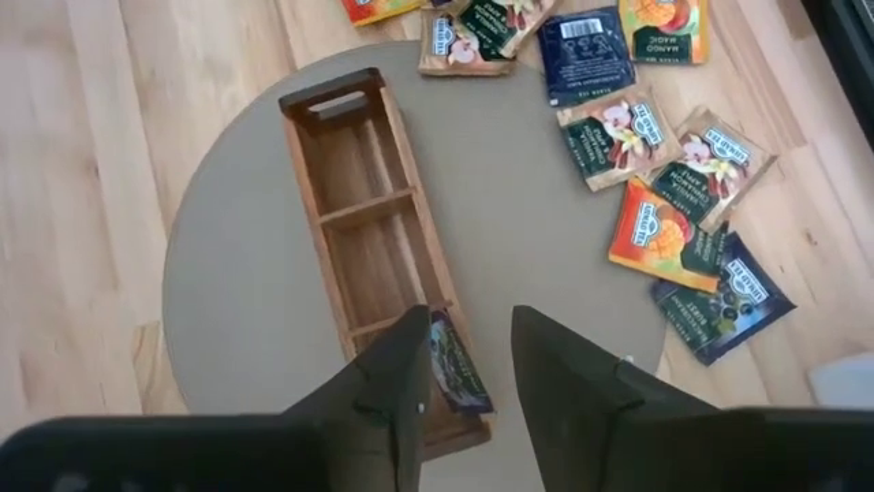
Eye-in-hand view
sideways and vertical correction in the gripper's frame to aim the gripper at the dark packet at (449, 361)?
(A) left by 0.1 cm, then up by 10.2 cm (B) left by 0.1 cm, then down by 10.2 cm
B
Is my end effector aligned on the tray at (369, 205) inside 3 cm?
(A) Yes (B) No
B
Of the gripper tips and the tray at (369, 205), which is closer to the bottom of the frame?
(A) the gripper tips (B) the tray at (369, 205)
A
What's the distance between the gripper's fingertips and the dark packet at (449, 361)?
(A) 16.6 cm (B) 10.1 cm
A
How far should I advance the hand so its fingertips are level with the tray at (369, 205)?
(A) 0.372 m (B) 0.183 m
B
